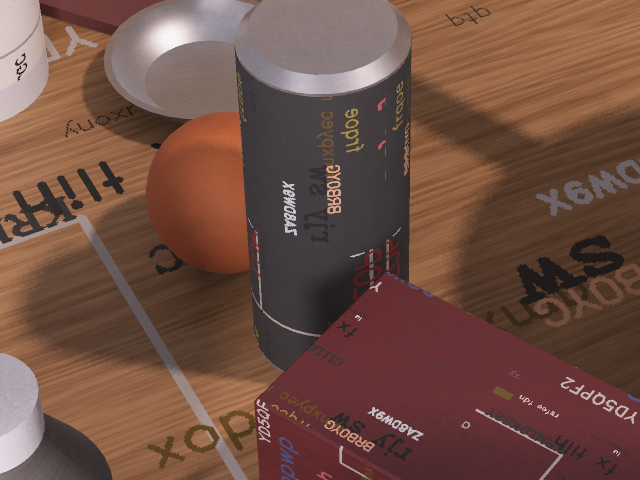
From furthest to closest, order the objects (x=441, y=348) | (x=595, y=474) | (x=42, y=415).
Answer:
1. (x=441, y=348)
2. (x=595, y=474)
3. (x=42, y=415)

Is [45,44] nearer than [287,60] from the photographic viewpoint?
No

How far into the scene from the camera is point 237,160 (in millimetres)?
665

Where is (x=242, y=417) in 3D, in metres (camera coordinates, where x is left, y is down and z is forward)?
(0.026, 0.059, 0.654)

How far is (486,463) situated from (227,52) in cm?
29.7

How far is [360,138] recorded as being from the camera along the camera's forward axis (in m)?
0.585

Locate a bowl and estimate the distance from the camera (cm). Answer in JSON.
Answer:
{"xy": [178, 58], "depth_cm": 78.5}

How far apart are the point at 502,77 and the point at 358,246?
0.606 feet

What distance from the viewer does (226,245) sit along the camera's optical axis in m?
0.670

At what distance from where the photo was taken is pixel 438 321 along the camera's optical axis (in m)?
0.575

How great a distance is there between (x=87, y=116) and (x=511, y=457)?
291mm

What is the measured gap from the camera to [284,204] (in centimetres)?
60.6

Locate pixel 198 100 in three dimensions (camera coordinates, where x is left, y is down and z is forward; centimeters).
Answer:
(4.7, -5.4, 76.6)

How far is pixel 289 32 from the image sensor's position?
1.920 feet

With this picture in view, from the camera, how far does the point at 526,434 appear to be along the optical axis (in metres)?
0.543

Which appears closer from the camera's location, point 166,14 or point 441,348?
point 441,348

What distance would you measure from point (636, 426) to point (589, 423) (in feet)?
0.042

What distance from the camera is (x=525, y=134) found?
2.470ft
